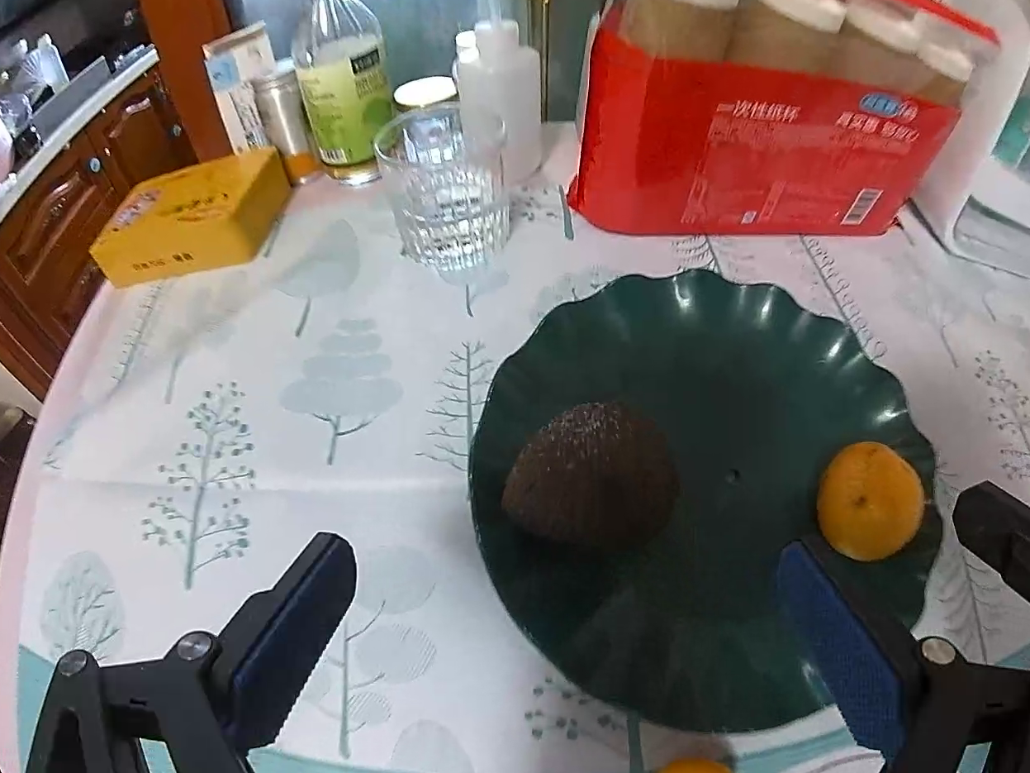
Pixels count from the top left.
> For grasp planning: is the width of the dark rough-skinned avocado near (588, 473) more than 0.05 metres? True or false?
True
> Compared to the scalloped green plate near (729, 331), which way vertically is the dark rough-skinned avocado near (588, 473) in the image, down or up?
Down
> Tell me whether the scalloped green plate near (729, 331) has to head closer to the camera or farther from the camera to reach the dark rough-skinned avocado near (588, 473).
Closer
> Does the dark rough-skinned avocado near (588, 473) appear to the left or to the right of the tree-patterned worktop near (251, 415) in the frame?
Right
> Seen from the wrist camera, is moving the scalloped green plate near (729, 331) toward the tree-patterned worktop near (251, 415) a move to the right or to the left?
Left
